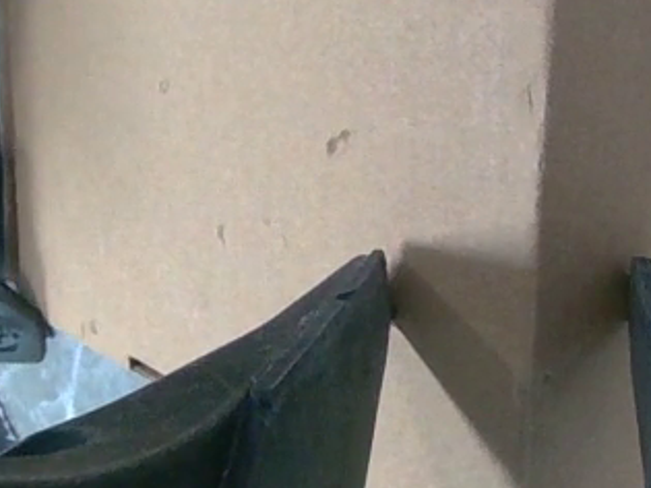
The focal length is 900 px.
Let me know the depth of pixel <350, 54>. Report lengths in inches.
6.0 inches
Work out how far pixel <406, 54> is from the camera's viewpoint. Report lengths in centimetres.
14.2 centimetres
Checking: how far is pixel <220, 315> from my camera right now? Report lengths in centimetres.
19.6 centimetres
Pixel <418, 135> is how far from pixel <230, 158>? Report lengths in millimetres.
53 millimetres
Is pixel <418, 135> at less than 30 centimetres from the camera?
yes
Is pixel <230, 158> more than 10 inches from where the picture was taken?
no
